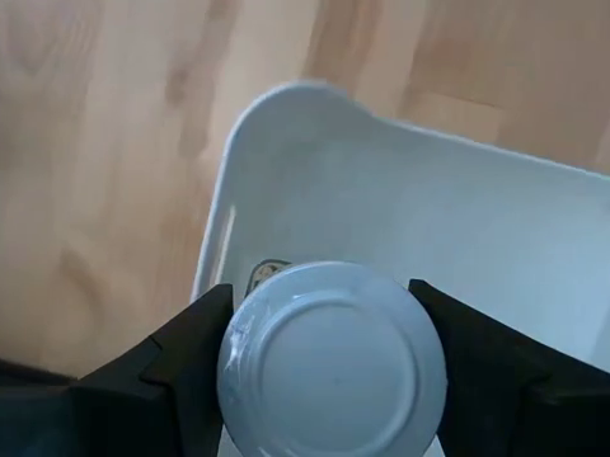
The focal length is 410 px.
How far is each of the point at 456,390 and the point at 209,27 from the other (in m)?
0.173

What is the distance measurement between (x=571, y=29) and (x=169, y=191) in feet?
0.634

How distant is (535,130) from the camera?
195 mm

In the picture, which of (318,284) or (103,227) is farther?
(103,227)

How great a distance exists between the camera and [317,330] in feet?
0.258

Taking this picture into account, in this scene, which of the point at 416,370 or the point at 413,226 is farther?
the point at 413,226

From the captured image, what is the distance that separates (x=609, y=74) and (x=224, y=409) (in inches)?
8.51

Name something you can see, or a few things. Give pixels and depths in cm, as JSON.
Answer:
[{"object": "white lid", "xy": [244, 368], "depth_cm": 7.7}, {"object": "white-lidded spice jar", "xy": [333, 358], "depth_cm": 7.8}]

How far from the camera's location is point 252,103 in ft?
0.609

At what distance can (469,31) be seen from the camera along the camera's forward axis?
0.613ft

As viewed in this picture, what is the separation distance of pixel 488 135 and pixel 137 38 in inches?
6.49

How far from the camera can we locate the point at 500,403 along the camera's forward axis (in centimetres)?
6.4

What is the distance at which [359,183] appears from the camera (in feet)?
0.622

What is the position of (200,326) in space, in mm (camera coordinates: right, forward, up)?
(-20, 76, -18)

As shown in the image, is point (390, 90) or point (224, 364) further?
point (390, 90)

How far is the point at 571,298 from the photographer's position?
0.195m

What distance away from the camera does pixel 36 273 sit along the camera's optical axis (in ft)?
0.638

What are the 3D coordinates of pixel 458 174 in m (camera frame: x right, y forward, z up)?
(0.069, 0.192, 0.024)
